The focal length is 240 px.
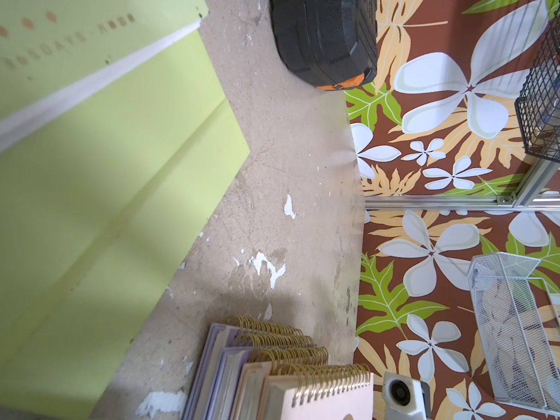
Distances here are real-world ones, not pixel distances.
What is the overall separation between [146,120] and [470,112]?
0.677 meters

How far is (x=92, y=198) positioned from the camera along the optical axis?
0.065 m

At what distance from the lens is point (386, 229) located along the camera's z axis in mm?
784

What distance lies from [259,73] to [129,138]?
127 millimetres

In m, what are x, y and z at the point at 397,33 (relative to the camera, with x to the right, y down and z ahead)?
(0.207, -0.294, 0.437)

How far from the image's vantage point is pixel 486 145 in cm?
60.9

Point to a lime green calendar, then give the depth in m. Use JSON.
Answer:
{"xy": [89, 182], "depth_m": 0.064}

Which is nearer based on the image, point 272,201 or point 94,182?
point 94,182

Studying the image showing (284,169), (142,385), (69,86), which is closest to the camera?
(69,86)

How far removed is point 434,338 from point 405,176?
420 mm

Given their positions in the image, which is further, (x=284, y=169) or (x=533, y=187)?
(x=533, y=187)

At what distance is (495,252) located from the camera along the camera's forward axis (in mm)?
699

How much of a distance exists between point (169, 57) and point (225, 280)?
106mm

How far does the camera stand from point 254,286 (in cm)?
17.1

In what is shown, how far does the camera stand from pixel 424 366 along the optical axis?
1.974ft

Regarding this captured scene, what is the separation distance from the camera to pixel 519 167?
649mm

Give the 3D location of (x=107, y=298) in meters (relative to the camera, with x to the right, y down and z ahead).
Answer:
(-0.055, 0.026, 0.070)

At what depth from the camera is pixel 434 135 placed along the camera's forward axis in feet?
1.996
